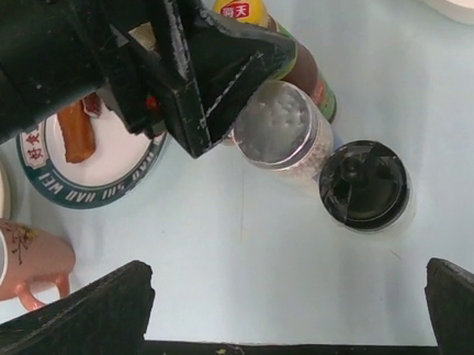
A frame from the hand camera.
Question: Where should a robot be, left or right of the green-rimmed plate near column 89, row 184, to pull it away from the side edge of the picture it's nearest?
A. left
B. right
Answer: B

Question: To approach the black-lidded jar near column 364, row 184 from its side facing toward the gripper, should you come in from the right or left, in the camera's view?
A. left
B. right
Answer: A

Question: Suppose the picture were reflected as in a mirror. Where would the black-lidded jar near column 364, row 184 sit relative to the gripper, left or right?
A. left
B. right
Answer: A

